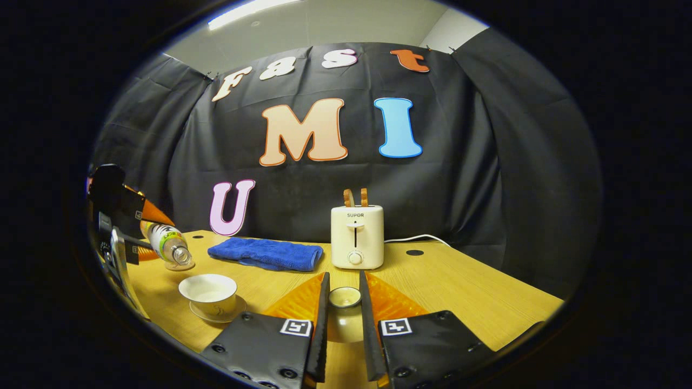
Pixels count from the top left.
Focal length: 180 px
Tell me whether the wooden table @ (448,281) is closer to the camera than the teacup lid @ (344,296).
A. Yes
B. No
B. No
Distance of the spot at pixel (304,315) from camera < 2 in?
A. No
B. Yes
A. No
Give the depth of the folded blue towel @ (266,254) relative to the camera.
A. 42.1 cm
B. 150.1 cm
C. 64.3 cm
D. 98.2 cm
A. 42.1 cm
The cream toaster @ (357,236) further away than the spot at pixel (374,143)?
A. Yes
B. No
B. No
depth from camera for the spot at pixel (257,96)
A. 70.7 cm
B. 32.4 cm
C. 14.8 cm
A. 70.7 cm
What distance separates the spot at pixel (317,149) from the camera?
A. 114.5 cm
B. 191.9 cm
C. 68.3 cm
C. 68.3 cm
